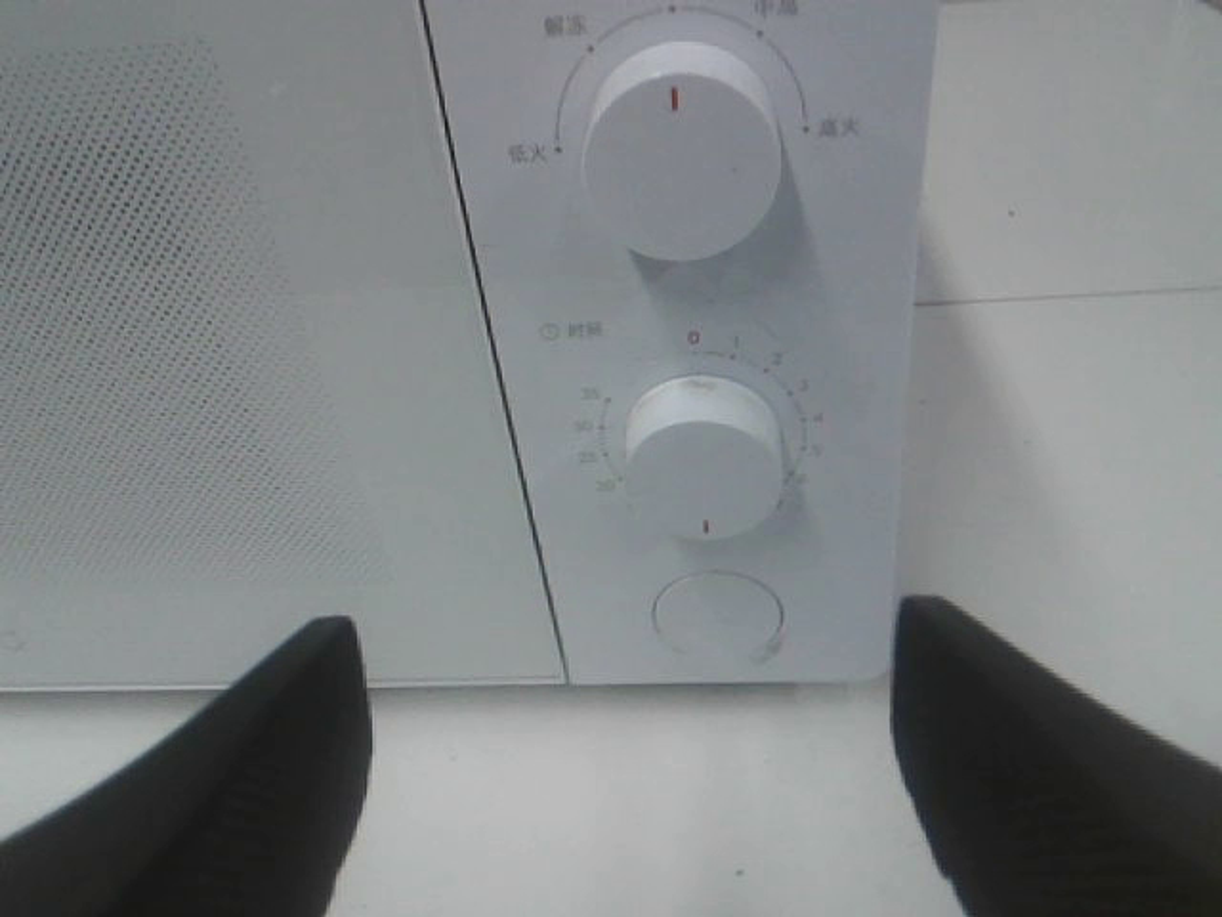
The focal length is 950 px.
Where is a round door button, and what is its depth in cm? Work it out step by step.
Position in the image: (716, 616)
Endpoints: (651, 614), (781, 620)
Apparent size = √((781 - 651)² + (620 - 614)²) = 130 px
Actual size ≈ 3.5 cm
Distance = focal length × actual size / apparent size = 950 × 3.5 / 130 = 25.6 cm
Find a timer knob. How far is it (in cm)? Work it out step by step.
Position in the image: (705, 455)
Endpoints: (704, 375), (704, 539)
Apparent size = 539 - 375 = 164 px
Actual size ≈ 3.9 cm
Distance = focal length × actual size / apparent size = 950 × 3.9 / 164 = 22.6 cm
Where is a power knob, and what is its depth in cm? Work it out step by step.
Position in the image: (682, 144)
Endpoints: (682, 42), (682, 260)
Apparent size = 260 - 42 = 218 px
Actual size ≈ 3.8 cm
Distance = focal length × actual size / apparent size = 950 × 3.8 / 218 = 16.6 cm
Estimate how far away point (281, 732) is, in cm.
9.9
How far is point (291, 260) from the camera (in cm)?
20.9
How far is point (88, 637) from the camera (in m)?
0.292
